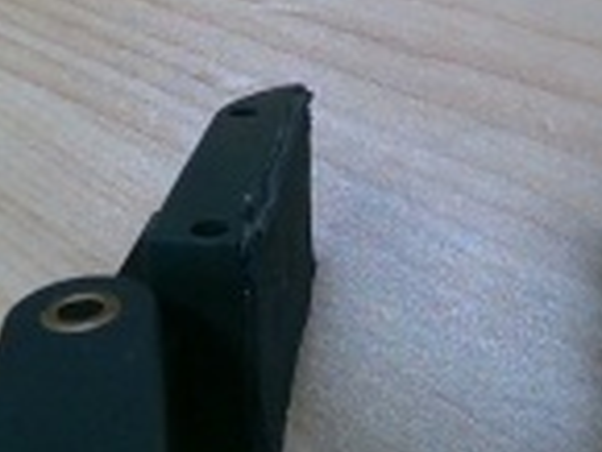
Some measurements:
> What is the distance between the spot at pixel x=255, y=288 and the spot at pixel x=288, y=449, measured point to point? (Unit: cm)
3.4
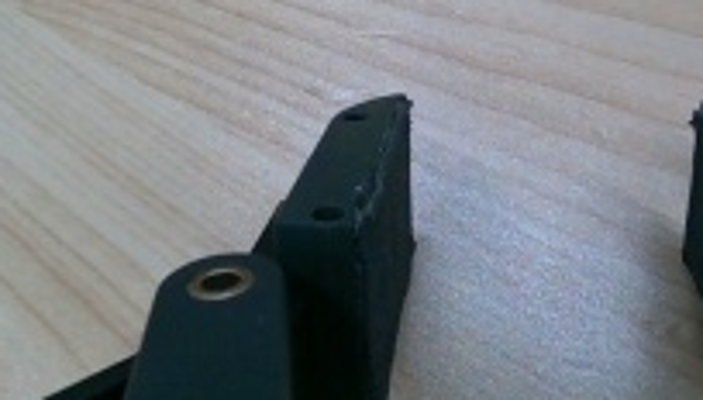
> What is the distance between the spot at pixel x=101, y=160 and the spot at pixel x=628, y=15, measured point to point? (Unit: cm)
9.2
